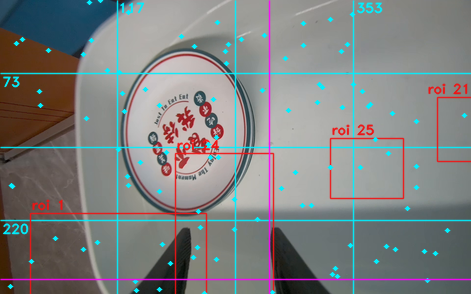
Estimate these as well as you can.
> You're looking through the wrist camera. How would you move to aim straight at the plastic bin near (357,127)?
Slide 137 millimeters right and 22 millimeters up.
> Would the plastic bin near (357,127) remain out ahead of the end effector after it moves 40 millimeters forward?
yes
